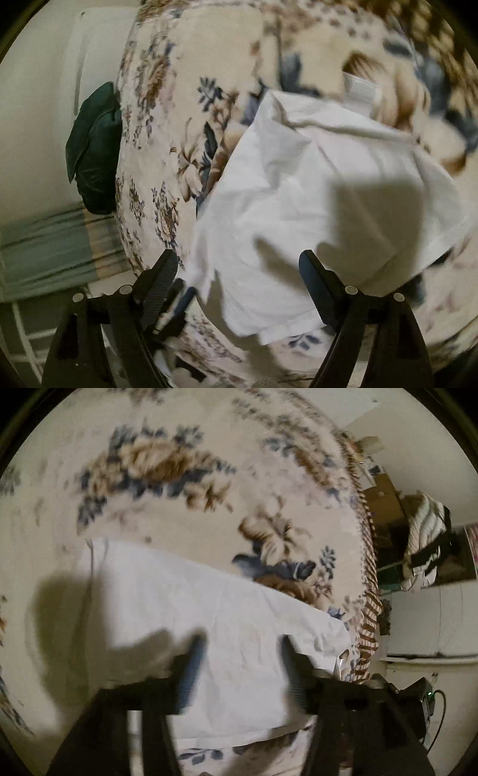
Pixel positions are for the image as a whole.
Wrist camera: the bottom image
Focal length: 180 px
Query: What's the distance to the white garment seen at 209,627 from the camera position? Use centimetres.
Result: 18.9 cm or so.
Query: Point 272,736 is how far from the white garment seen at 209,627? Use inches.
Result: They're about 8.3 in apart.
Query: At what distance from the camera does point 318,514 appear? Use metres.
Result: It's 0.328 m away.
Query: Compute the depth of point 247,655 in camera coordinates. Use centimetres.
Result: Roughly 20.4 cm from the viewpoint.
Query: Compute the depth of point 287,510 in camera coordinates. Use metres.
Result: Depth: 0.280 m.
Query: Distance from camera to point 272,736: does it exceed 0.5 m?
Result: No.
